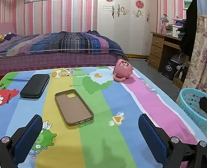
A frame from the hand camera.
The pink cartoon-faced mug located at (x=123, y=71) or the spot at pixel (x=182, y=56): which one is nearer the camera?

the pink cartoon-faced mug located at (x=123, y=71)

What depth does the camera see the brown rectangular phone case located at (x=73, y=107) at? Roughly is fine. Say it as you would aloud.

thirteen inches

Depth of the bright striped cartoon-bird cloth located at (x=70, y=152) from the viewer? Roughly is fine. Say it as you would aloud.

eight inches

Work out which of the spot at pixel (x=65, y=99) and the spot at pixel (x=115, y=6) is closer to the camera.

the spot at pixel (x=65, y=99)

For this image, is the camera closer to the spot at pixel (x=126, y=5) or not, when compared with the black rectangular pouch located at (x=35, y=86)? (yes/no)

no

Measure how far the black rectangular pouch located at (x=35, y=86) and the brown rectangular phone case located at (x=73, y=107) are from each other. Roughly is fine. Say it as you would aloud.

seven inches

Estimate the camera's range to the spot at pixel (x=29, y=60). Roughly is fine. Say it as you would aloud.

forty-one inches

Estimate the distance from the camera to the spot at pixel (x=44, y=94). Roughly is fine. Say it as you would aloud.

fourteen inches

